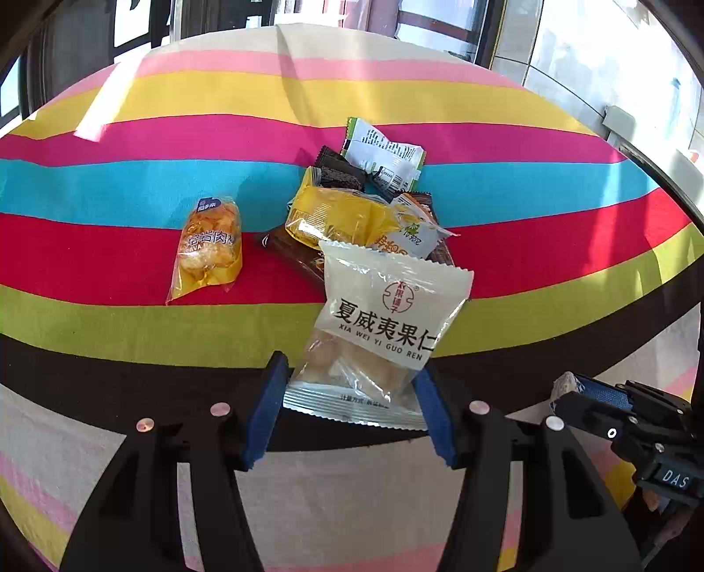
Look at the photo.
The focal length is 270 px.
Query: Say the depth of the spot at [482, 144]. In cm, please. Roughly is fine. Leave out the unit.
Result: 21
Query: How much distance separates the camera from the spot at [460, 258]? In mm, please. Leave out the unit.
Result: 203
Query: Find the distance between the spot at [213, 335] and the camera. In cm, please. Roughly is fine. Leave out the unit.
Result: 14
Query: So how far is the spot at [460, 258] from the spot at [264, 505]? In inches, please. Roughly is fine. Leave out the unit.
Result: 8
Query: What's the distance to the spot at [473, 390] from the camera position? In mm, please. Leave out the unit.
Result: 137
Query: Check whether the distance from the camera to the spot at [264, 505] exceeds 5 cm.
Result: Yes
